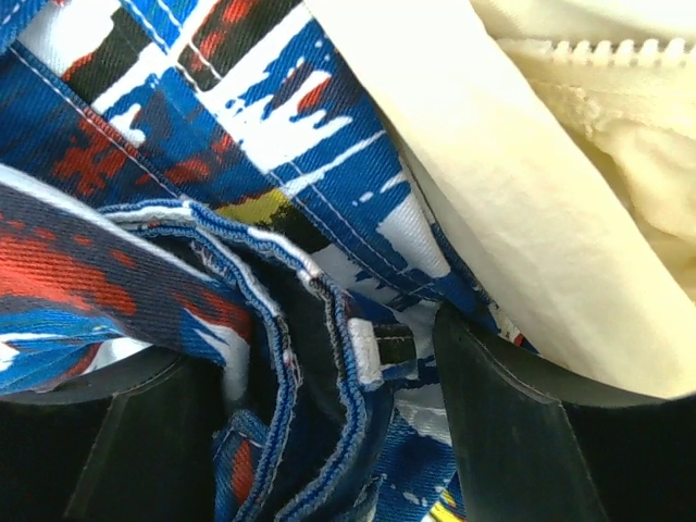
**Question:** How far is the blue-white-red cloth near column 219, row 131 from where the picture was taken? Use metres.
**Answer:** around 0.096 m

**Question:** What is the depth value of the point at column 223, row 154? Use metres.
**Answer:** around 0.099 m

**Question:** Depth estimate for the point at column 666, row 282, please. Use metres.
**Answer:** around 0.085 m

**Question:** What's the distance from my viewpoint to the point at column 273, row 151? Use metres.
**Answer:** around 0.097 m

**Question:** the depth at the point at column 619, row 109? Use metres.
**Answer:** around 0.087 m

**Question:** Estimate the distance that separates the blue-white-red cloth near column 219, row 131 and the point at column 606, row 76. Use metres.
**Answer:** around 0.082 m

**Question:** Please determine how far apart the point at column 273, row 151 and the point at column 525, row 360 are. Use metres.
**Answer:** around 0.073 m

